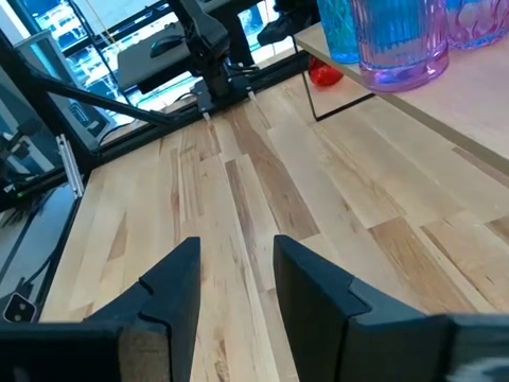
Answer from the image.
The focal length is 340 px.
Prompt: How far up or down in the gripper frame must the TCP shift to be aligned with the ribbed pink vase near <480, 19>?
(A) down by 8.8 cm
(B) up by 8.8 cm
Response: (B)

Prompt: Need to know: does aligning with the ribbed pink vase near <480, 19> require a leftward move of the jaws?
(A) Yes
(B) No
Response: (B)

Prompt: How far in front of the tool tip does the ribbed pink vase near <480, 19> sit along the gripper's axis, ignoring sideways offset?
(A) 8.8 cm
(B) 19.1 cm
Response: (B)

